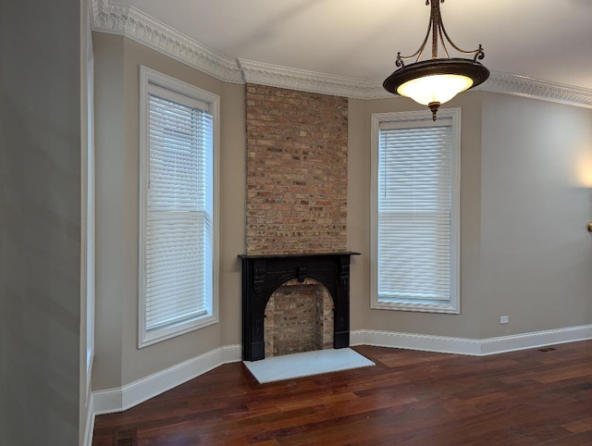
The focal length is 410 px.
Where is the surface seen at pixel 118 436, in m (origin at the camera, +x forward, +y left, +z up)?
(2.72, 1.19, -1.43)

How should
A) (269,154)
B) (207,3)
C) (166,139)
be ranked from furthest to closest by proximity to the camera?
(269,154)
(166,139)
(207,3)

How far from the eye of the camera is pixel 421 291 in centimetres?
463

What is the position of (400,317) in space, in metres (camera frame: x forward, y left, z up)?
(4.64, -1.20, -1.08)

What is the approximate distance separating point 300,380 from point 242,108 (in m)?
2.71

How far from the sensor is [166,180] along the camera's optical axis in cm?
354

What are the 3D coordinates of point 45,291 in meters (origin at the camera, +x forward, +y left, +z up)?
(1.77, 1.09, -0.30)

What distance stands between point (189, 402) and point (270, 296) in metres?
1.32

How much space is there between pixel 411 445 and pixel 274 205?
2482mm

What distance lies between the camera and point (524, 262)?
4641 millimetres

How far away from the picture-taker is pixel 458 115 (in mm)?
4430

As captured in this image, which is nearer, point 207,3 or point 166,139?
point 207,3

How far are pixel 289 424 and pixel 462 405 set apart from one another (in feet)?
4.59

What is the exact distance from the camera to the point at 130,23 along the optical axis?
10.1 ft

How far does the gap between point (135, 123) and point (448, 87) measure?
230cm

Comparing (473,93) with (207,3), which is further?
(473,93)

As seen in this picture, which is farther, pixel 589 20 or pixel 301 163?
pixel 301 163

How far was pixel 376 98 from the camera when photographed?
4.64m

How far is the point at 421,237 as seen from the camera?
4.62 m

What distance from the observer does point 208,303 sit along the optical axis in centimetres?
399

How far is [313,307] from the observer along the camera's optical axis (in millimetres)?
4625

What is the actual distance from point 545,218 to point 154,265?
4.35 meters

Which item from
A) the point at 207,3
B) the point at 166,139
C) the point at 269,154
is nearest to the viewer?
the point at 207,3
